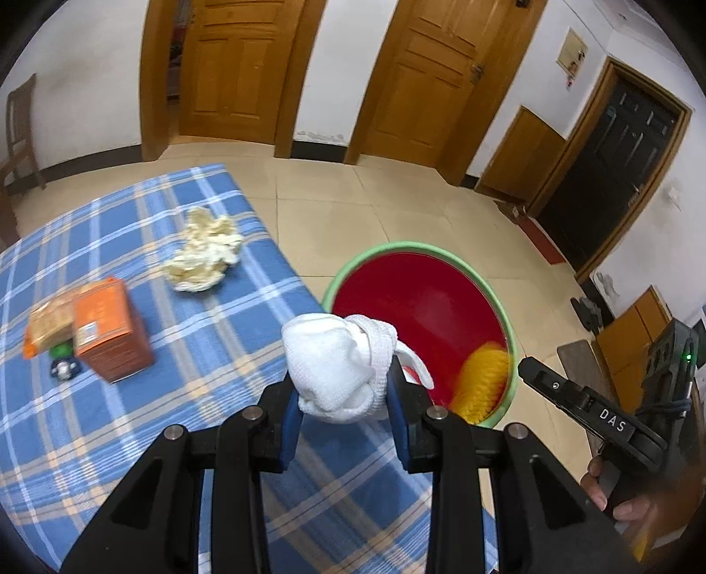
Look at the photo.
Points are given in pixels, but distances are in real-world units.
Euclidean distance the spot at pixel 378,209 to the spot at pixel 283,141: 28.8 inches
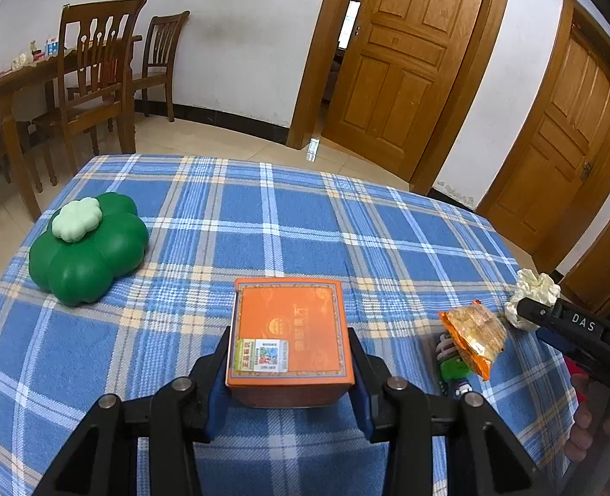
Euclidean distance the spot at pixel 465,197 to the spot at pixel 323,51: 50.0 inches
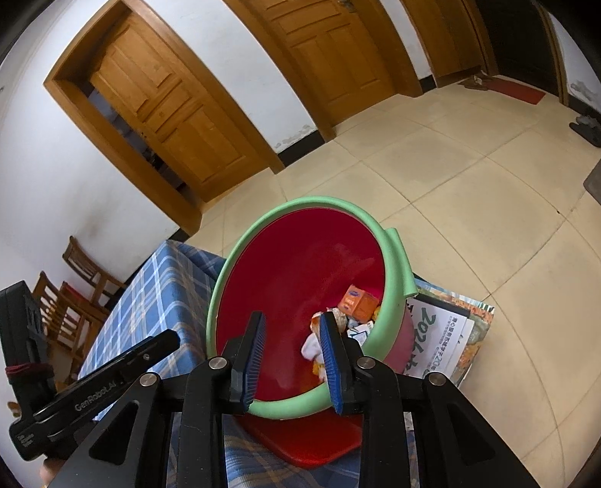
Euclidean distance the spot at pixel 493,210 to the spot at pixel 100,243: 109.2 inches
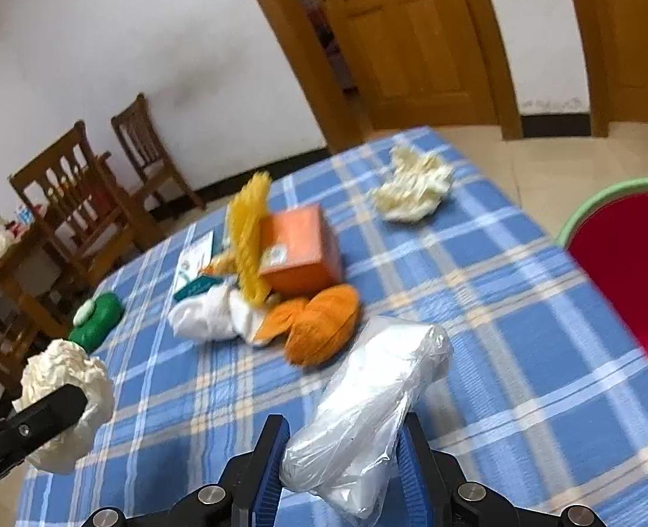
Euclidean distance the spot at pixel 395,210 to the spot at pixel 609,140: 66.5 inches
